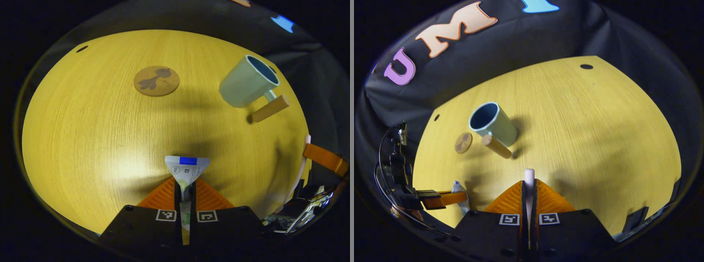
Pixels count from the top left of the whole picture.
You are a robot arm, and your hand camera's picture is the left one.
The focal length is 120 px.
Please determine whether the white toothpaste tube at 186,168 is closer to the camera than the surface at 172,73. yes
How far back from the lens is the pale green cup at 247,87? 13.5 centimeters
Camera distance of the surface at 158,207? 7.5 centimeters
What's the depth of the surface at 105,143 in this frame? 14.1 centimeters
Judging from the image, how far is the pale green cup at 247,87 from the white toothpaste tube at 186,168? 15.2 centimeters
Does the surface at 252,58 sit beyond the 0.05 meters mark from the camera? yes
